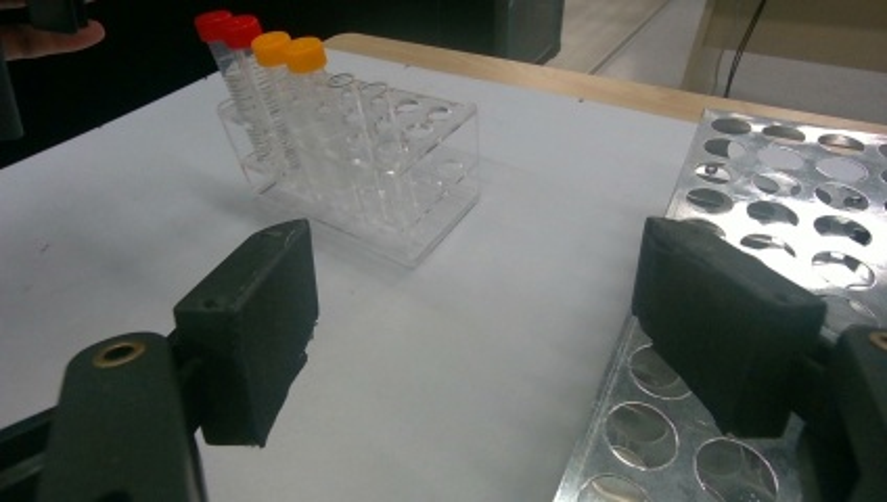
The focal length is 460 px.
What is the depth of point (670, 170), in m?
0.333
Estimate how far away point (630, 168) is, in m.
0.339
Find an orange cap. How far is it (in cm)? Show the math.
Location: (304, 53)
Opposite edges: (285, 55), (325, 55)
Size in pixels = 325 − 285 = 40 px
Actual size ≈ 2.0 cm
Distance from the camera = focal length × actual size ÷ size in pixels = 460 × 2.0 ÷ 40 = 23.0 cm
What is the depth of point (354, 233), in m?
0.305
